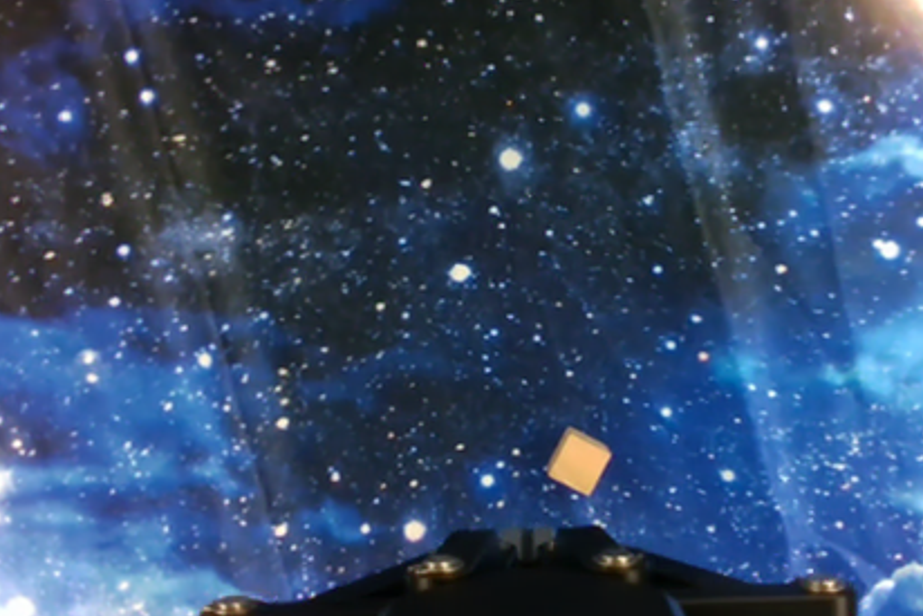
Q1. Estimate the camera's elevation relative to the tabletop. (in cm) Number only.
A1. 43

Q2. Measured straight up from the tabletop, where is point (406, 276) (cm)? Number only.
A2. 0

